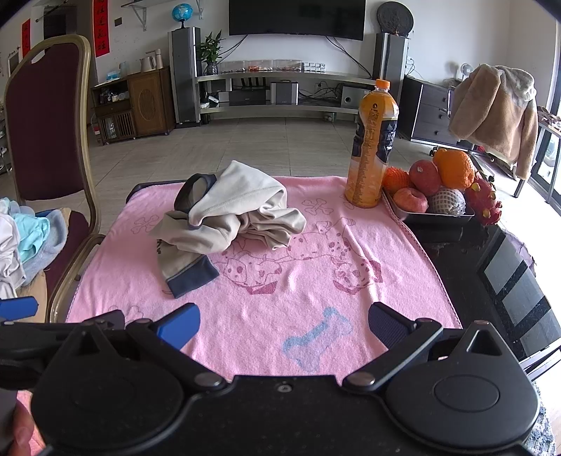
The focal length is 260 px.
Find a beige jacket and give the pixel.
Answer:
(498, 112)

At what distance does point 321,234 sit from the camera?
0.518 m

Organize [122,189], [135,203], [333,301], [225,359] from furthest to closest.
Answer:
[122,189], [135,203], [333,301], [225,359]

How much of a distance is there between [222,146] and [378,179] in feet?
4.879

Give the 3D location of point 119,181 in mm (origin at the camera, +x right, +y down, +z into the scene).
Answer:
(-1096, -405, 1427)

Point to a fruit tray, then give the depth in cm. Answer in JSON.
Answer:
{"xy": [433, 219], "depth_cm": 53.0}

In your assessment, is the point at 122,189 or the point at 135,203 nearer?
the point at 135,203

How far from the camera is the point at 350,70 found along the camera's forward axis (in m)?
1.950

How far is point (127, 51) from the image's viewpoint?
159.6 centimetres

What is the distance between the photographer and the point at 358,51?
5.979 ft

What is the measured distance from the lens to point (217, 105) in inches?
79.39

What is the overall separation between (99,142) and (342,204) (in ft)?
8.604

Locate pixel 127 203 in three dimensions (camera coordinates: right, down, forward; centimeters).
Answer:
(-41.4, -10.4, 58.6)

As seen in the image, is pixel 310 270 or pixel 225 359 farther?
pixel 310 270

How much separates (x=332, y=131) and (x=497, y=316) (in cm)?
197.2

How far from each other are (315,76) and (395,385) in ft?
7.588

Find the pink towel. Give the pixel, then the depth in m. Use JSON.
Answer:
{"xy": [316, 281], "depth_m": 0.430}

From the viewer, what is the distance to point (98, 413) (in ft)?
0.120

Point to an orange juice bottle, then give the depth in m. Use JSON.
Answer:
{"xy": [373, 143], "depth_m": 0.488}

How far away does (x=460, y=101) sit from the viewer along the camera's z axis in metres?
1.139

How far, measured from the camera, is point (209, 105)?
2004 mm
